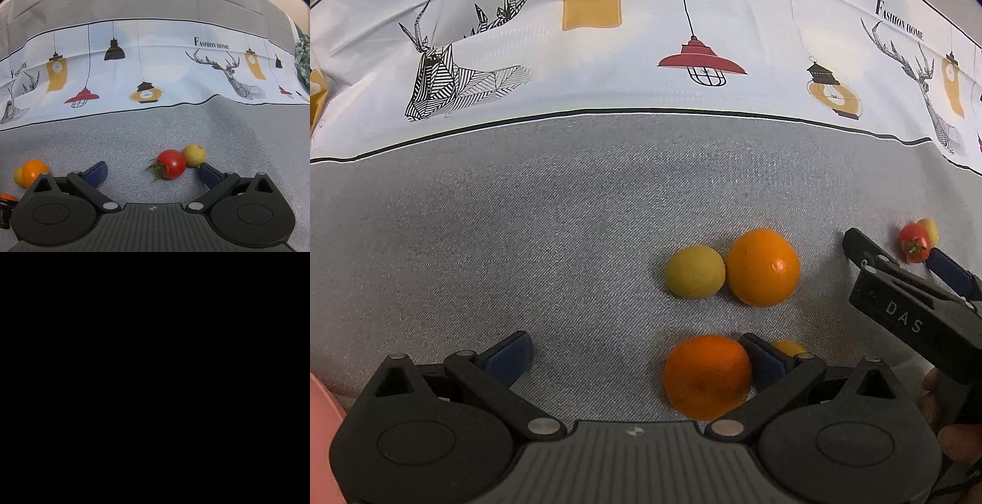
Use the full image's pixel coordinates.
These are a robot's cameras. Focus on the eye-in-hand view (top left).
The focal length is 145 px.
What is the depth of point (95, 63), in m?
0.327
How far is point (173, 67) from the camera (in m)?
0.337
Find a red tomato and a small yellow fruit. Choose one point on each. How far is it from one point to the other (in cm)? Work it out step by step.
Red tomato: at (173, 163), depth ~ 13.0 cm
Small yellow fruit: at (195, 155), depth ~ 14.0 cm
Difference across the image ~ 2.4 cm
Depth difference = 14.0 - 13.0 = 1.0 cm
Total distance = sqrt(difference across the image**2 + depth difference**2) = sqrt(2.4**2 + 1.0**2) = 2.6 cm
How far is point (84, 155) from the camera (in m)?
0.159
